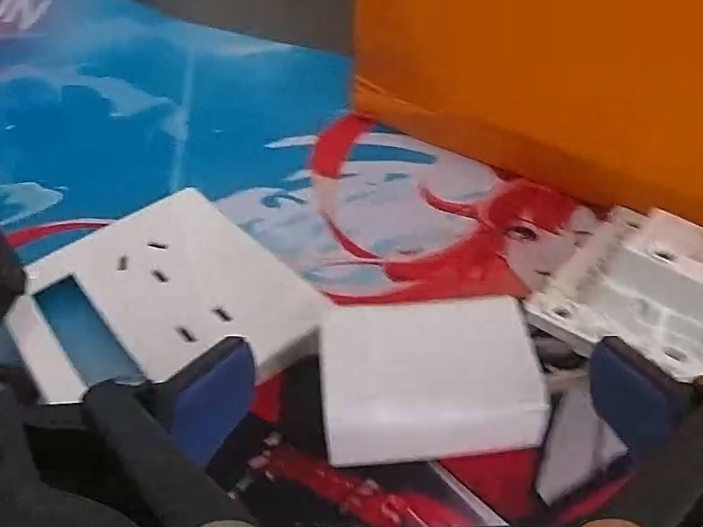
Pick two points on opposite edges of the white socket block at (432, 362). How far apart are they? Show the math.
True span ≈ 3.5 cm
Opposite edges: (427, 303), (440, 458)
Span in pixels = √((440 − 427)² + (458 − 303)²) = 156 px
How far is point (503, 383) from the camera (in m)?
0.133
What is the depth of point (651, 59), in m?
0.200
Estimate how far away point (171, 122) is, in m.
0.287
